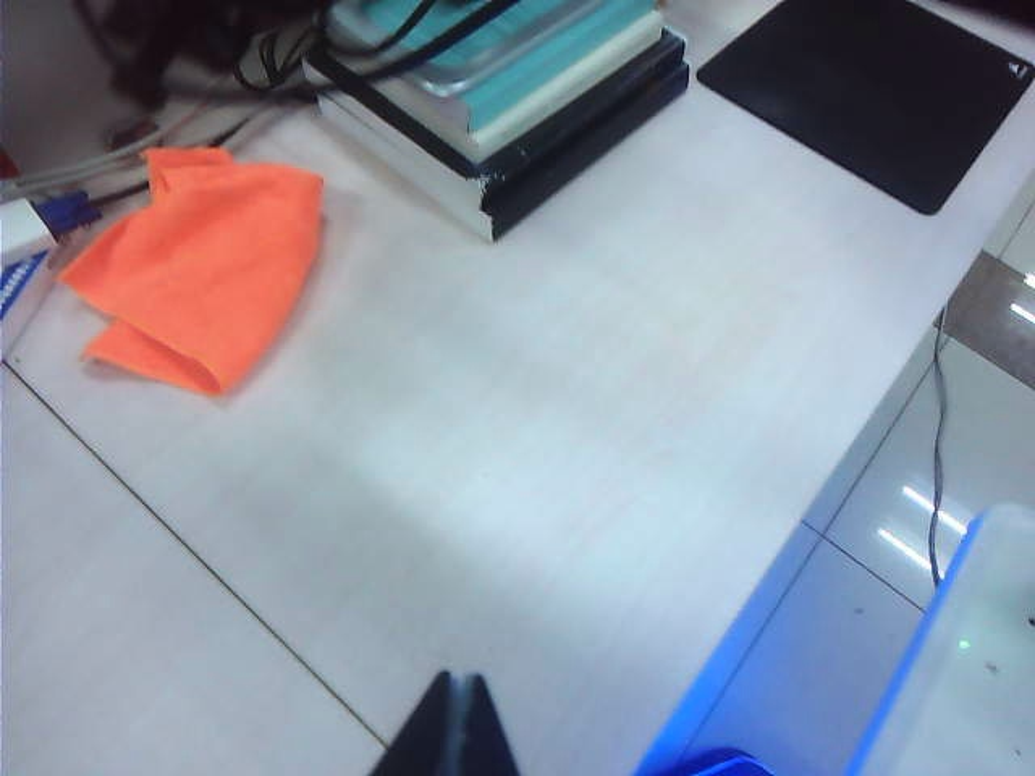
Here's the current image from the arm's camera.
What's the actual width across the orange cloth at (199,274)?
(1) 14.5 cm
(2) 3.4 cm
(3) 7.0 cm
(1)
Compute the depth of the orange cloth at (199,274) in camera coordinates.
(1) 213.1 cm
(2) 106.6 cm
(3) 26.7 cm
(4) 53.4 cm
(4)
